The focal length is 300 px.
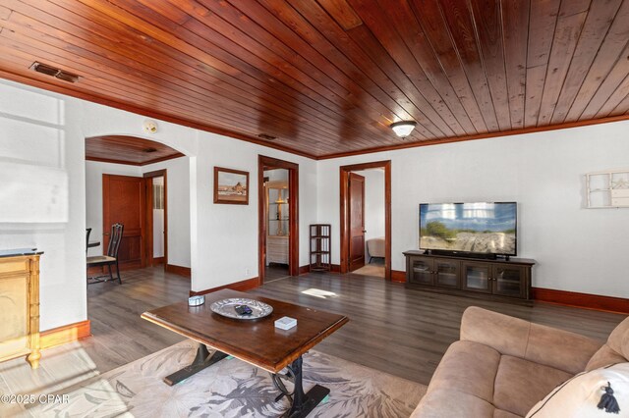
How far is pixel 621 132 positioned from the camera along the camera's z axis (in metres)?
3.88

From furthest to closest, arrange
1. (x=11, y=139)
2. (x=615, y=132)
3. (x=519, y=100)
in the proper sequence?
(x=615, y=132), (x=519, y=100), (x=11, y=139)

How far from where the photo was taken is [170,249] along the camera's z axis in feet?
21.1

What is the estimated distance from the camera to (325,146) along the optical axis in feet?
18.2

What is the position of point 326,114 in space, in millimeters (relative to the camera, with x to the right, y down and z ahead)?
(150, -1162, 3719)

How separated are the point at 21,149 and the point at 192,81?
1.61 m

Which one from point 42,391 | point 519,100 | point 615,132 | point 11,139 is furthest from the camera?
point 615,132

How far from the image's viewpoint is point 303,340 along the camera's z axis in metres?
1.80

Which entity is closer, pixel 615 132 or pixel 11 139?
pixel 11 139

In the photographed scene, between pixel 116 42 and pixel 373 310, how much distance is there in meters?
3.71

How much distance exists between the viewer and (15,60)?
2377 millimetres

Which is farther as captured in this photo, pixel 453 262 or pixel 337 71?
pixel 453 262

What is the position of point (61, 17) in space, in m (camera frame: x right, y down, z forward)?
(-1.55, -1.17, 1.85)

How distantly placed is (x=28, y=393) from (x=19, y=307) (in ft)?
2.25

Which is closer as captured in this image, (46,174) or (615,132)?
(46,174)

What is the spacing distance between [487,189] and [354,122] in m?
2.47

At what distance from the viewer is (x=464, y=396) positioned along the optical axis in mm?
1303

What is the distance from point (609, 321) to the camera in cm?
351

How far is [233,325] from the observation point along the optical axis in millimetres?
2043

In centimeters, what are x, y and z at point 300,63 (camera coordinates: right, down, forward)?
(-11, -118, 245)

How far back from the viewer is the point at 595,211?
4.03 meters

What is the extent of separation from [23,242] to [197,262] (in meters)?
1.87

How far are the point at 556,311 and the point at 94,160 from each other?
8.33 metres
